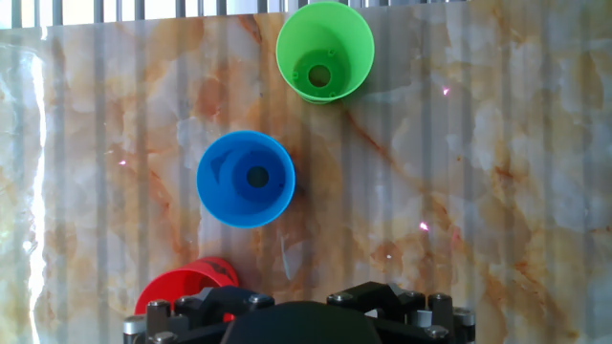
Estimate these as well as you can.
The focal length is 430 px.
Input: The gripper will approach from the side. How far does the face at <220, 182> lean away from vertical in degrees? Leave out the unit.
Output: 14
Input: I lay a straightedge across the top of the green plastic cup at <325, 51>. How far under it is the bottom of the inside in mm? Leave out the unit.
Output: 90
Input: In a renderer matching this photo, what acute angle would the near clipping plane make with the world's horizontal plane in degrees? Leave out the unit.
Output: 1
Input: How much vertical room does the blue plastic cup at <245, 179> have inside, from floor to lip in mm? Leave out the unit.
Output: 90
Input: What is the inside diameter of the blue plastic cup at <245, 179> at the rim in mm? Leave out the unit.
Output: 69
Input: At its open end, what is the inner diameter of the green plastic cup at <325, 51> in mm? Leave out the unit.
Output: 67
